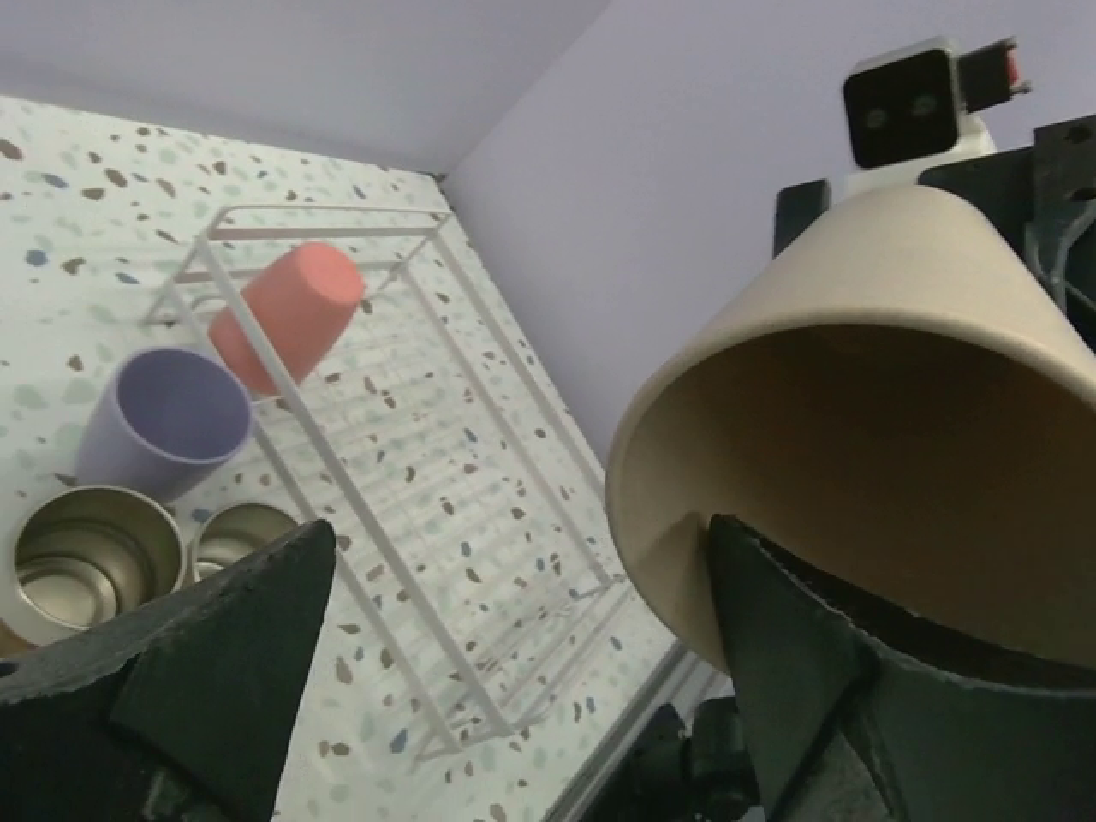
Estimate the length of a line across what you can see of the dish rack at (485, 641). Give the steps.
Real size ≈ 55.6 cm
Edge pixels: (261, 206), (551, 705)
Size in pixels = √((551 − 261)² + (705 − 206)²) = 577 px
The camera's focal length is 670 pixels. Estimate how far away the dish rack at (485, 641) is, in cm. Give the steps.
Distance from the camera = focal length × real size / size in pixels = 670 × 55.6 / 577 = 64.6 cm
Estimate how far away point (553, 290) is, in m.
0.938
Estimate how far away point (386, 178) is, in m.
0.853
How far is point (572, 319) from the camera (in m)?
0.931
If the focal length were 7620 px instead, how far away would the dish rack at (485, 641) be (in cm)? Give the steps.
Distance from the camera = focal length × real size / size in pixels = 7620 × 55.6 / 577 = 734.3 cm
